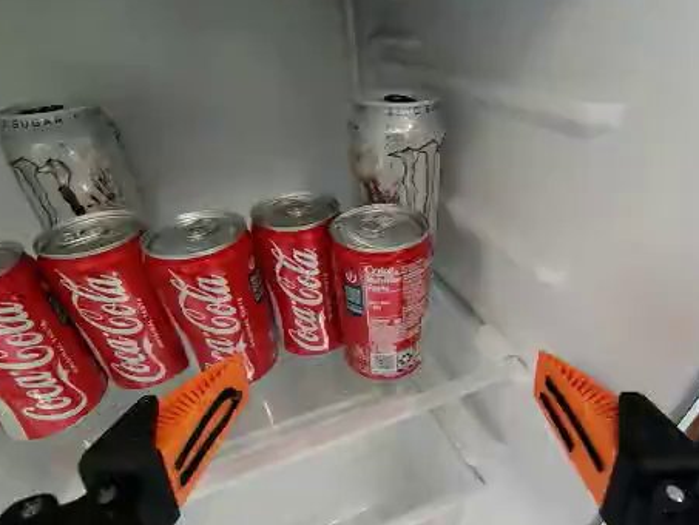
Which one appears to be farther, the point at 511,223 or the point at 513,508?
the point at 513,508

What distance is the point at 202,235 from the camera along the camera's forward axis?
21.3 centimetres

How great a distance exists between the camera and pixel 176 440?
12.8 centimetres

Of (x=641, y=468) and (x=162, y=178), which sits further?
(x=162, y=178)

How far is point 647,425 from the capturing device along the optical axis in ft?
0.34

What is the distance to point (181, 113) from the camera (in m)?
0.35

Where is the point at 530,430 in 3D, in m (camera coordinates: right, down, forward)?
(0.130, 0.121, 0.248)

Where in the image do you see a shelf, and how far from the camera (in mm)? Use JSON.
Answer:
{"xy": [297, 440], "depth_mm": 206}

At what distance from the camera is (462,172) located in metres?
0.26

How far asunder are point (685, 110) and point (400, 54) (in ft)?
0.75

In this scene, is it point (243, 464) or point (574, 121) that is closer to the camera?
point (574, 121)

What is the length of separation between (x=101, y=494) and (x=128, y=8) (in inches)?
13.55

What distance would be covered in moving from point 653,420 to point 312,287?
177 mm

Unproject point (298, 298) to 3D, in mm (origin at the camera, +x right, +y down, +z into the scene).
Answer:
(-31, 23, 235)

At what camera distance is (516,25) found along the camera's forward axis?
0.620 ft

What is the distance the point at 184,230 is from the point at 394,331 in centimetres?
13.2

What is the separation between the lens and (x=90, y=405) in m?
0.23

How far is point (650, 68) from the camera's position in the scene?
13.2cm
